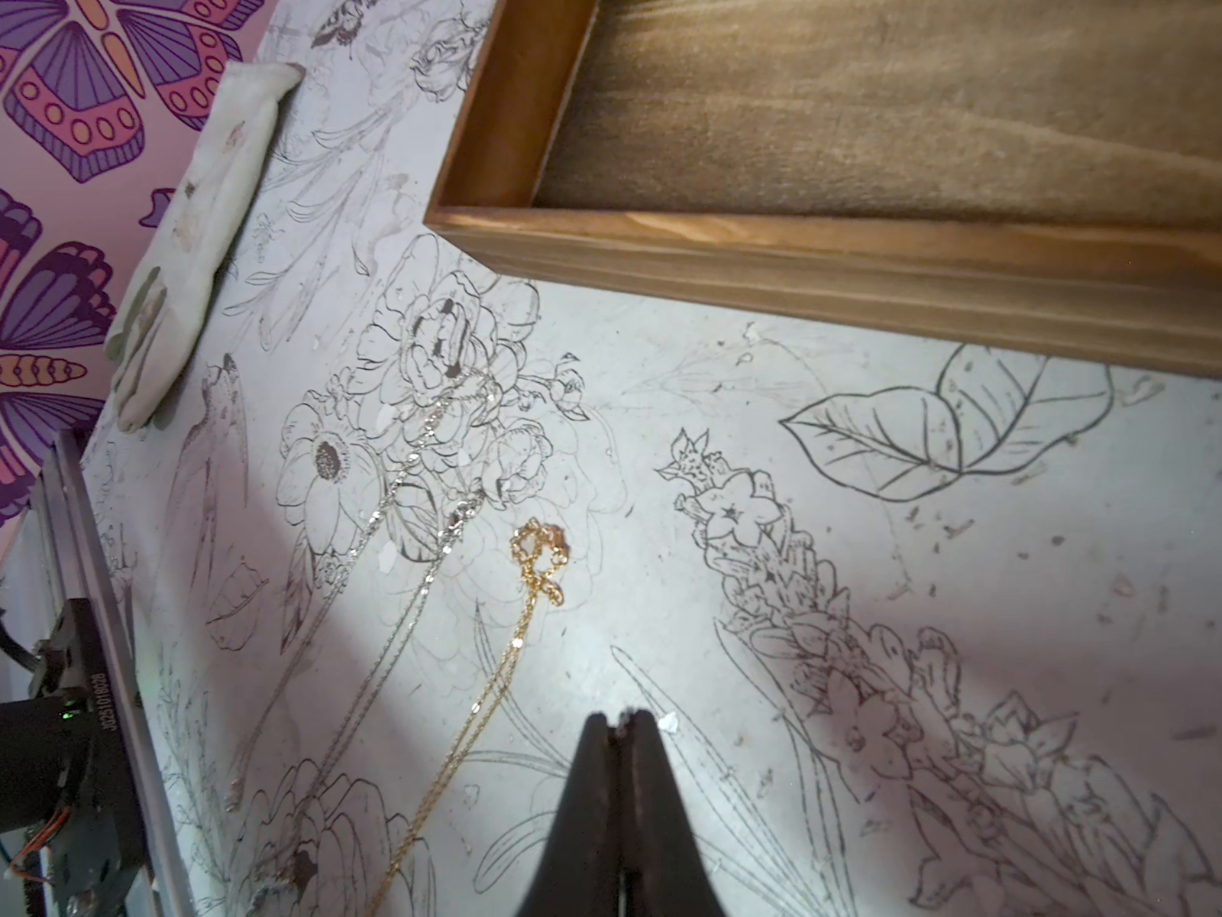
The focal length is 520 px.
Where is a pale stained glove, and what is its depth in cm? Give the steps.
Location: (198, 238)
Edge pixels: (116, 423), (267, 64)
Span in the image = √((267 - 116)² + (423 - 64)²) = 389 px
Real span ≈ 25.6 cm
Depth = focal length × real span / span in the image = 520 × 25.6 / 389 = 34.2 cm
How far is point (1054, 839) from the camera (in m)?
0.096
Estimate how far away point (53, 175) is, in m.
0.410
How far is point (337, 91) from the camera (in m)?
0.314
